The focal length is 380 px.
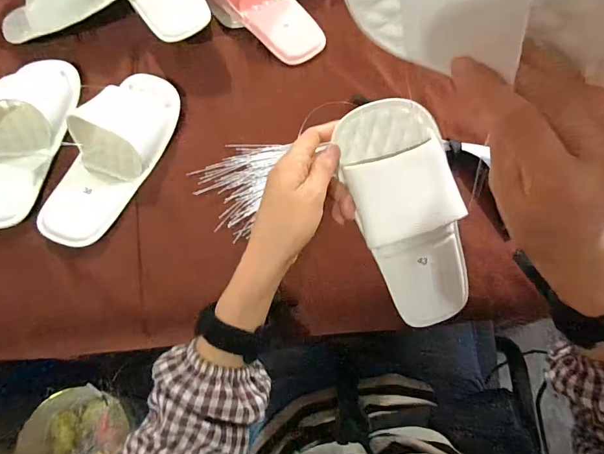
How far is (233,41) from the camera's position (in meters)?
0.52

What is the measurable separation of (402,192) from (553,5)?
15.8 cm

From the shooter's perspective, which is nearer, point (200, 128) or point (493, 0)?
point (493, 0)

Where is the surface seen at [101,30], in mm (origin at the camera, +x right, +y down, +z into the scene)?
(-275, -270, 516)

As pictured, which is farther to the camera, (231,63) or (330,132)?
(231,63)

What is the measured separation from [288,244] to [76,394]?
32.78 inches

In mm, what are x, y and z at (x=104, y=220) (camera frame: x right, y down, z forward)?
(-219, -8, 415)

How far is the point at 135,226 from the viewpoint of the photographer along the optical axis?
0.42m

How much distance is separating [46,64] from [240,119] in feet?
0.86

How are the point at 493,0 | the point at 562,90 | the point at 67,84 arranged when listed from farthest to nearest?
the point at 67,84 > the point at 562,90 > the point at 493,0

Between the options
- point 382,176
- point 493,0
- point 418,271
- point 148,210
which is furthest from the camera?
point 148,210

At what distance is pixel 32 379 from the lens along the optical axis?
2.555ft

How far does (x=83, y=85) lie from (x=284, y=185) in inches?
14.67

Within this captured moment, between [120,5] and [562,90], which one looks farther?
[120,5]

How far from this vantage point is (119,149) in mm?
450

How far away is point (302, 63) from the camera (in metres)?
0.52

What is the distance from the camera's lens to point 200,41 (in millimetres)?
525

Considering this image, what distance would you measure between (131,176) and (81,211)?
68mm

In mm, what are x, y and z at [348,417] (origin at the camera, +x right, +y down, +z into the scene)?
(52, 210, 415)

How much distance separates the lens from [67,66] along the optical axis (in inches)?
19.55

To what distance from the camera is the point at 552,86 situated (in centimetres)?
19.4

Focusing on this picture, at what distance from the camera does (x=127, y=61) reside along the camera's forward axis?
524 mm

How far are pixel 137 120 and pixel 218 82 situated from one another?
120 mm
